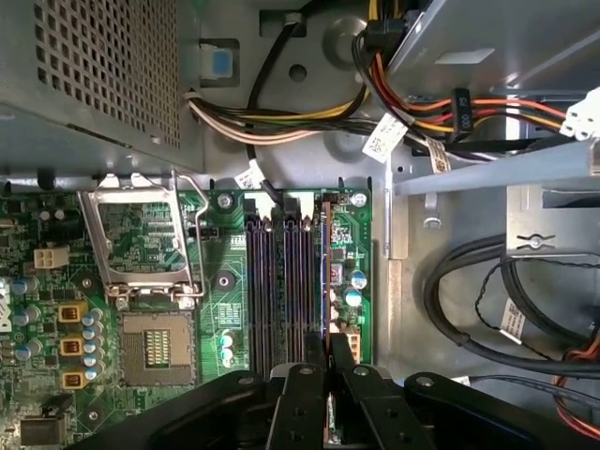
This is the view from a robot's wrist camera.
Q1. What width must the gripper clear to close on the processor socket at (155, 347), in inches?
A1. 1.6 in or so.

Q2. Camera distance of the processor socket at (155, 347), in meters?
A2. 0.202 m from the camera.

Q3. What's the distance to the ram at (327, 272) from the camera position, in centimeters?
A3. That's 19.5 cm.

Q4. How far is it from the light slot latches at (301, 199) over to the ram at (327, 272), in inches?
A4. Close to 1.7 in.

